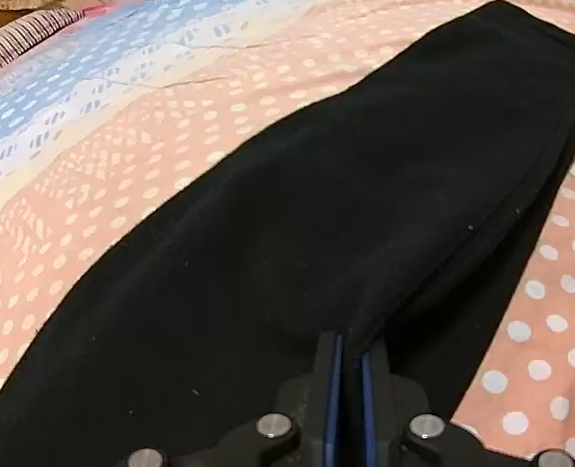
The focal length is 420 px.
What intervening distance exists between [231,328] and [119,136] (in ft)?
0.81

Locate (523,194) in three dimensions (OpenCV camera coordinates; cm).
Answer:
(11.2, -1.9, 17.5)

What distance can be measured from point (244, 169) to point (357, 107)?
71 mm

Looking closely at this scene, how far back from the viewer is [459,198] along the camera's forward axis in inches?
6.86

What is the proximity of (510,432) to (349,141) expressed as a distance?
0.15 metres

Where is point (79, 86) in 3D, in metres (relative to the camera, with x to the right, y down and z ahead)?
(-0.319, -0.216, 0.540)

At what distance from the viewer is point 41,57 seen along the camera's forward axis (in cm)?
89.9

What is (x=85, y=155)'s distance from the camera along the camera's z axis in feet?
1.07

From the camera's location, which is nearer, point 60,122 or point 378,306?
point 378,306

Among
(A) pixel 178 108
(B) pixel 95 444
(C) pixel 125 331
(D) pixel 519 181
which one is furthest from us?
(A) pixel 178 108

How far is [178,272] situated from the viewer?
156 millimetres

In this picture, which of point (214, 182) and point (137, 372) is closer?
point (137, 372)

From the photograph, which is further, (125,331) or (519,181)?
(519,181)

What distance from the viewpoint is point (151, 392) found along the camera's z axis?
0.422 feet

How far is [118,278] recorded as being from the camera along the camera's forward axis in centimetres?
16.4

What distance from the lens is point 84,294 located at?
0.533 feet

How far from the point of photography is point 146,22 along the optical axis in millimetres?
760

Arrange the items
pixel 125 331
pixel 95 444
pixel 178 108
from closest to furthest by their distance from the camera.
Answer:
pixel 95 444
pixel 125 331
pixel 178 108

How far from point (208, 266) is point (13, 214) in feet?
0.84

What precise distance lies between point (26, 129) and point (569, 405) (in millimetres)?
618

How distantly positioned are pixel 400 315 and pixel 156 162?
18.0 centimetres

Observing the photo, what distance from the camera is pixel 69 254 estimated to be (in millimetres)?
212

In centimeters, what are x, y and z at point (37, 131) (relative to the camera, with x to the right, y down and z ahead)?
(-32.0, -12.6, 44.6)
